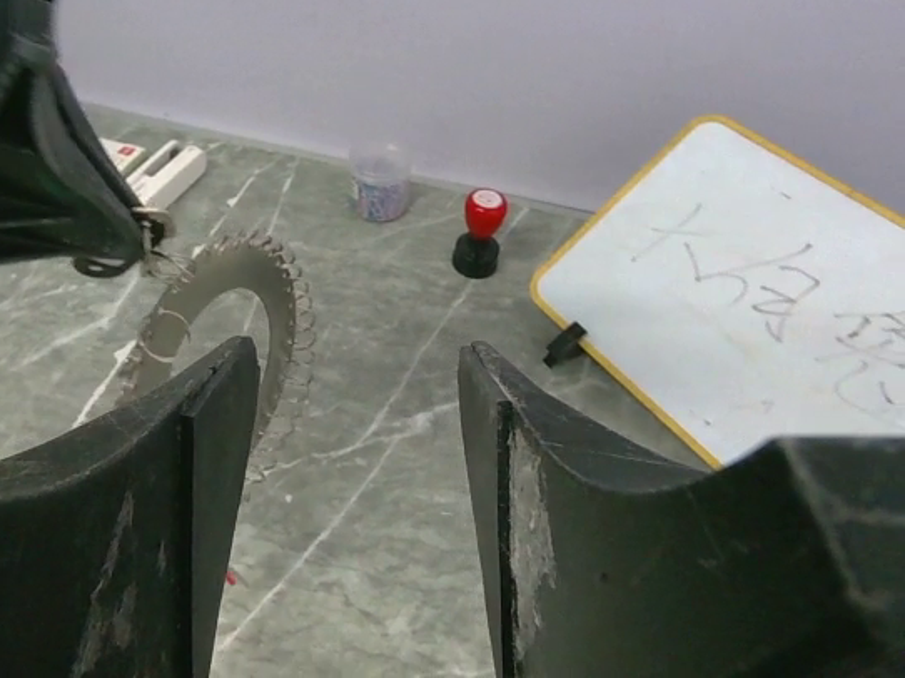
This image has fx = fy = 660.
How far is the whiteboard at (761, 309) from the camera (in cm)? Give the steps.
True size ≈ 21.2 cm
Opposite edges: (661, 417), (866, 197)
Size in the image = √((866 - 661)² + (417 - 197)²) = 301 px
Depth = focal length × true size / size in the image = 660 × 21.2 / 301 = 46.5 cm
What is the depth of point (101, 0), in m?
0.67
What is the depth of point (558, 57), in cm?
58.0
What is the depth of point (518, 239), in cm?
62.0
